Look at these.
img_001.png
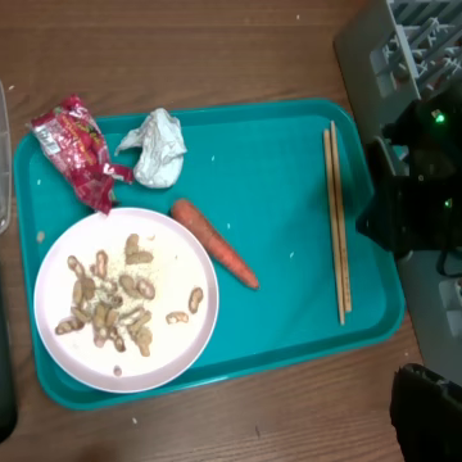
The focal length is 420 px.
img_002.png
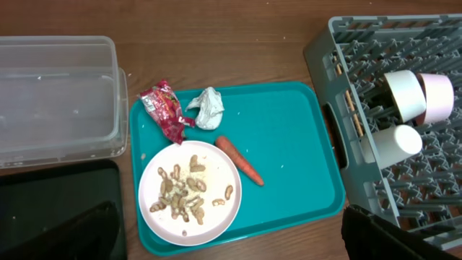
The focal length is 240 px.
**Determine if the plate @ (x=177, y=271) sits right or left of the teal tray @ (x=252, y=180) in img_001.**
left

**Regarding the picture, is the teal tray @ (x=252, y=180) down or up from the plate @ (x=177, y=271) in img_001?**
up

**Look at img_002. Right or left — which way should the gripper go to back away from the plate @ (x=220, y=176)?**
right

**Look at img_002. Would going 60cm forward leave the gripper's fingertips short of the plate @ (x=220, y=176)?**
nope

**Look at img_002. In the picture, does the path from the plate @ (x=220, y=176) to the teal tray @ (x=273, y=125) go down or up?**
up

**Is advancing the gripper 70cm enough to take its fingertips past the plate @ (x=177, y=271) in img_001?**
yep

